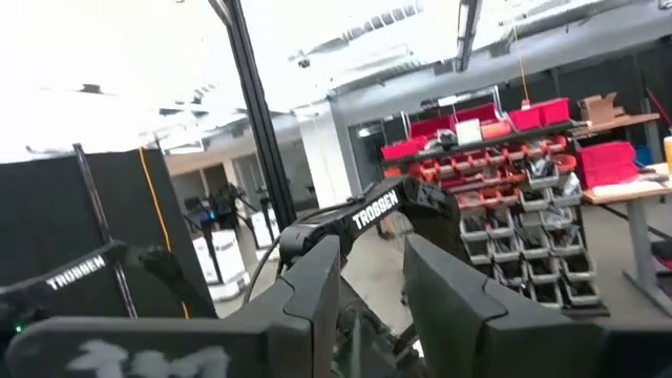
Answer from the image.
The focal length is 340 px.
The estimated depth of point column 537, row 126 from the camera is 197.1 cm.
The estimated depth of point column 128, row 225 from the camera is 215.6 cm.
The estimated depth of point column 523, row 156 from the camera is 202.2 cm.
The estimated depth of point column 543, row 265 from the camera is 211.3 cm.
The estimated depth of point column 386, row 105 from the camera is 538.8 cm.
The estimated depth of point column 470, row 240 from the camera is 218.0 cm.
